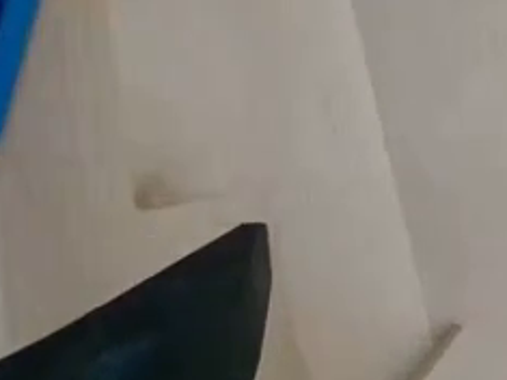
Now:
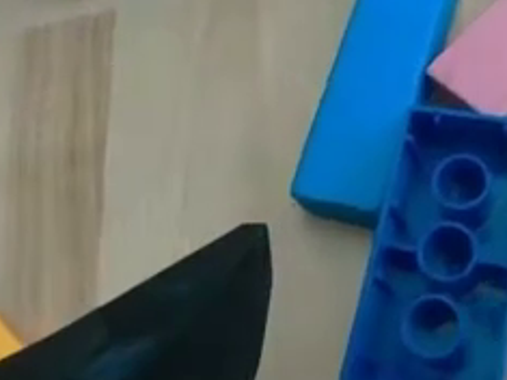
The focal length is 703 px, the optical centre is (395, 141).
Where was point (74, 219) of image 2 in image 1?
out of view
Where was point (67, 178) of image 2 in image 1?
out of view
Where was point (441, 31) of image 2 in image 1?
out of view
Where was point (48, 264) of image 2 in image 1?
out of view
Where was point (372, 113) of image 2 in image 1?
out of view
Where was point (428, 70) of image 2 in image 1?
out of view
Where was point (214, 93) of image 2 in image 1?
out of view
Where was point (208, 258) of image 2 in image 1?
on the gripper
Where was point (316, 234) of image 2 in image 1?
out of view
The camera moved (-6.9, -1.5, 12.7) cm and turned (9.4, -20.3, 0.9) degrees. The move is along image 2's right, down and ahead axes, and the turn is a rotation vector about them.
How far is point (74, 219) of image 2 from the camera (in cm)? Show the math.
In image 1: out of view, so can't triangulate
Estimated depth ~ 19.3 cm
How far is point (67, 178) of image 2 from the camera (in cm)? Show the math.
In image 1: out of view, so can't triangulate
Estimated depth ~ 19.9 cm
